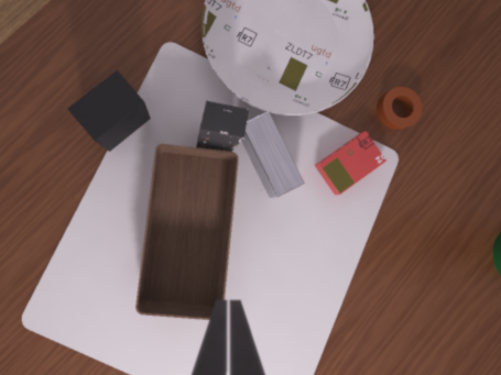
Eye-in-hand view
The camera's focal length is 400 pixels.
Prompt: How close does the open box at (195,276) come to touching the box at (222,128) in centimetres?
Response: 0.6

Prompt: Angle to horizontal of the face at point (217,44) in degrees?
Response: 22

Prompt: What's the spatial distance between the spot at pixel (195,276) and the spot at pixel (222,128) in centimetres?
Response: 21.7

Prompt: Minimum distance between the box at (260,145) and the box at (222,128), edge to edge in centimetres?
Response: 0.5

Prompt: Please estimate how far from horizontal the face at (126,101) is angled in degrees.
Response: 0

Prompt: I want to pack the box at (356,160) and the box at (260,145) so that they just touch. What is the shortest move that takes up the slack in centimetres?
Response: 3.7

